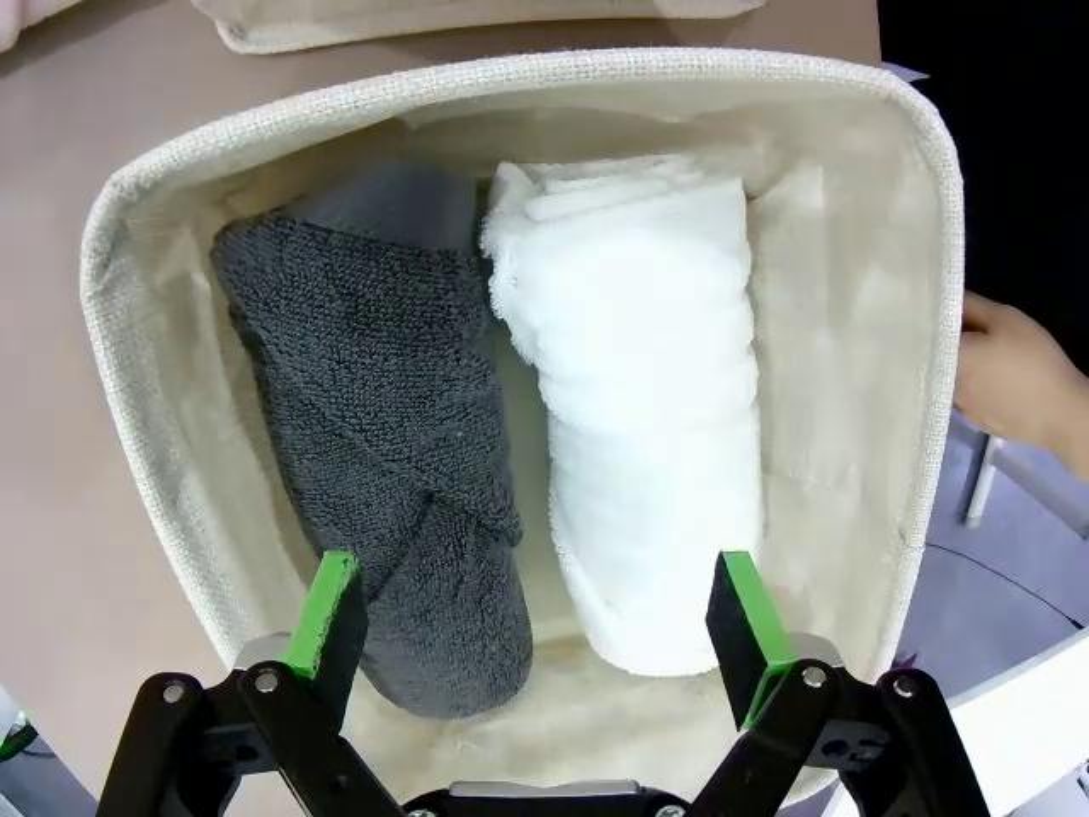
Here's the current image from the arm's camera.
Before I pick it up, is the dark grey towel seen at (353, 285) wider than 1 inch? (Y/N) Y
